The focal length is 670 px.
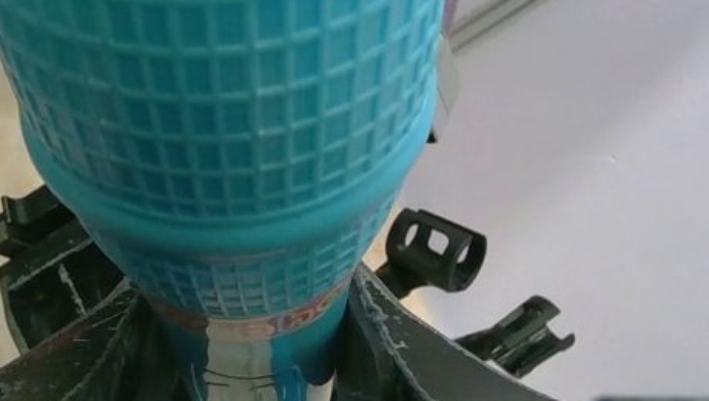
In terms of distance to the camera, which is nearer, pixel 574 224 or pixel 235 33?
pixel 235 33

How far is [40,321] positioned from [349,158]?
6.44 inches

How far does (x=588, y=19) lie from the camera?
865 millimetres

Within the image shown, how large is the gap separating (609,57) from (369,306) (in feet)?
2.641

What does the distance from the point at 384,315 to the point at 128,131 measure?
5.7 cm

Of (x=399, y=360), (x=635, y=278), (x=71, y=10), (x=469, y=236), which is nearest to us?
(x=71, y=10)

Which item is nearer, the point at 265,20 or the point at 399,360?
the point at 265,20

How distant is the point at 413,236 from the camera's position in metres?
0.398

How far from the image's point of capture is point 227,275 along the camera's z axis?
0.084 meters

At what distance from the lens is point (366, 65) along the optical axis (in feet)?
0.223

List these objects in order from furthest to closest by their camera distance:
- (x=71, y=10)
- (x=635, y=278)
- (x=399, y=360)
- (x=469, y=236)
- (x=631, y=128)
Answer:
(x=631, y=128), (x=635, y=278), (x=469, y=236), (x=399, y=360), (x=71, y=10)

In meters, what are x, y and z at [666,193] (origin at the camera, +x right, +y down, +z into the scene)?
(0.333, -0.008, 0.757)

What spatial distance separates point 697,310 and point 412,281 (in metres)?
0.441

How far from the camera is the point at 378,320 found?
4.20 inches

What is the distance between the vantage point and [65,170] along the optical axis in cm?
7.4

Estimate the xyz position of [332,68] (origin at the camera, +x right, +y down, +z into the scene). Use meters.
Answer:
(-0.002, -0.013, 0.066)

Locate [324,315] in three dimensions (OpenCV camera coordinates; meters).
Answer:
(-0.005, 0.018, 0.108)

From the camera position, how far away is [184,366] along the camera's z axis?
121mm

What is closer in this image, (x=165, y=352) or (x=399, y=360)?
(x=399, y=360)

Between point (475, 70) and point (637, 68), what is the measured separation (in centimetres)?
20.8

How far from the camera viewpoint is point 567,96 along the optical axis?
33.55 inches

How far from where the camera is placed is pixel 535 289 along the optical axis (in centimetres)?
80.7
